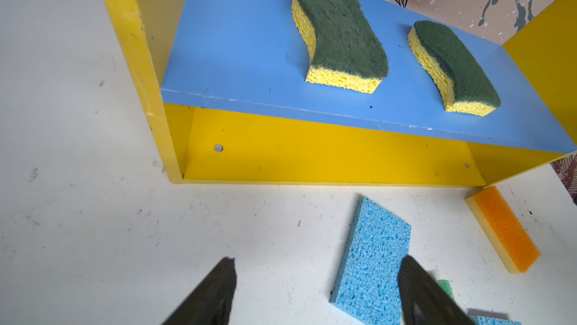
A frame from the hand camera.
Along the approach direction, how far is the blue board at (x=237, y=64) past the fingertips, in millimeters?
104 millimeters
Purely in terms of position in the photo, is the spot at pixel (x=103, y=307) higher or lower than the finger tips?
lower
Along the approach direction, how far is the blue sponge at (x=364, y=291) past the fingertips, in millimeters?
85 millimeters
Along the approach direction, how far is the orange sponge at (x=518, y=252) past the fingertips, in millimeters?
171 millimeters
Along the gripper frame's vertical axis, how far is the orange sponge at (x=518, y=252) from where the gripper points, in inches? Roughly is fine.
down by 9 inches
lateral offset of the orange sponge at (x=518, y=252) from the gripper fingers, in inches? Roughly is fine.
right by 12 inches
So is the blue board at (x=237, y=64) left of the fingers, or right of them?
left
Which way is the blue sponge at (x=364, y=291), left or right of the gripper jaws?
right
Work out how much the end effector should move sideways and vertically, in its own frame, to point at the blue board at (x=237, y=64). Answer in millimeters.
left by 53 millimeters, then up by 59 millimeters
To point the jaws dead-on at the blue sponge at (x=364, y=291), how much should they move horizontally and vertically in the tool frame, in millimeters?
right by 55 millimeters, then down by 159 millimeters
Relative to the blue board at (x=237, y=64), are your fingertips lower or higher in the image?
lower
